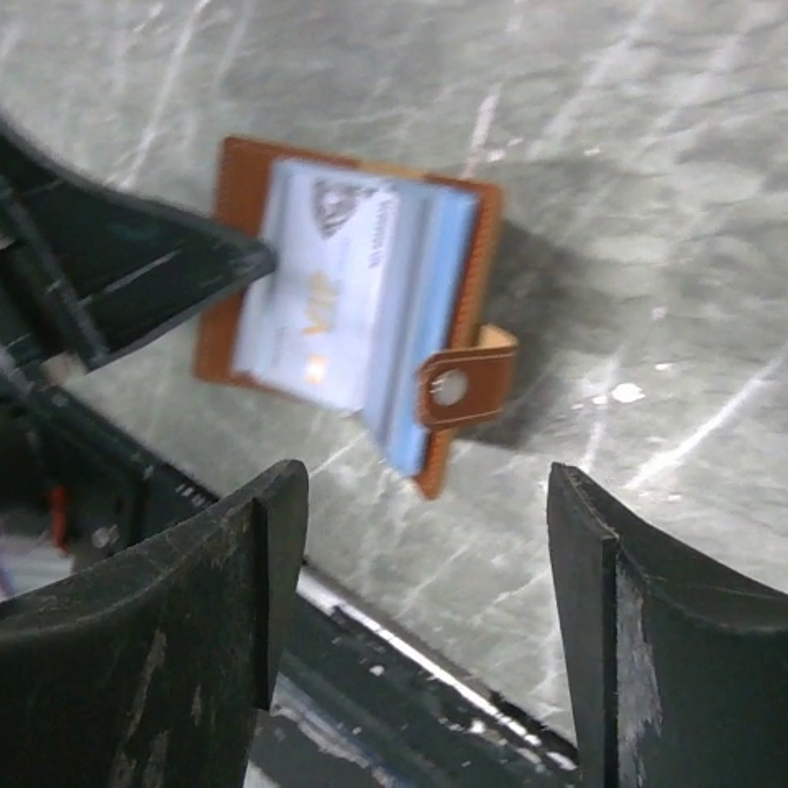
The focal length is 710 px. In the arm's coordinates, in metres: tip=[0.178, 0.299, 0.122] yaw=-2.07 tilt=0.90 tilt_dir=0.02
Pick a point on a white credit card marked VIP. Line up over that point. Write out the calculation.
White credit card marked VIP: pixel (332, 242)
Spot straight below the gripper: (612, 411)
Gap right in the image ≈ -0.109 m
Gap up in the image ≈ 0.060 m
Image right, in the arm's axes = (cos(yaw), sin(yaw)) = (cos(-2.07), sin(-2.07)) = (-0.479, -0.878)
Image up, in the arm's axes = (-sin(yaw), cos(yaw)) = (0.878, -0.479)
Move = gap right * image right + gap up * image up = -0.109 * (-0.479, -0.878) + 0.060 * (0.878, -0.479) = (0.105, 0.067) m
Target = tip + move = (0.178, 0.299) + (0.105, 0.067) = (0.283, 0.366) m
Distance to move = sqrt(0.105^2 + 0.067^2) = 0.125 m
Already lined up (within 0.02 m)? 0.125 >= 0.02, so no
